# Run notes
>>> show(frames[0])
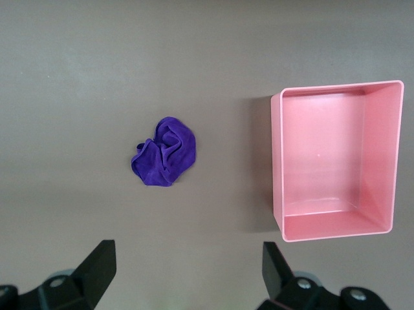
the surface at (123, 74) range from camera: 0.552m
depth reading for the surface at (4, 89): 0.550m
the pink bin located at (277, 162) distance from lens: 0.534m
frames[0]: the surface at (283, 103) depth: 0.571m
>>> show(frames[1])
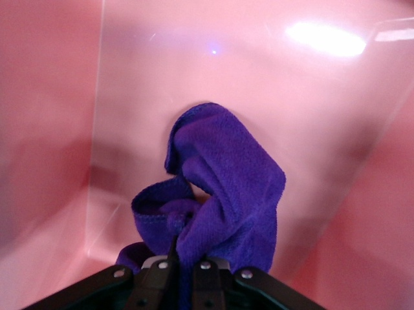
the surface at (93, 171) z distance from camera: 0.208m
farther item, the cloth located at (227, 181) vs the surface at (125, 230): the surface at (125, 230)
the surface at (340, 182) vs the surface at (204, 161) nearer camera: the surface at (204, 161)
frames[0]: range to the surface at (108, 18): 0.528m
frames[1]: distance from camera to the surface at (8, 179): 0.122m
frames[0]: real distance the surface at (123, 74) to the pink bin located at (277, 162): 0.388m
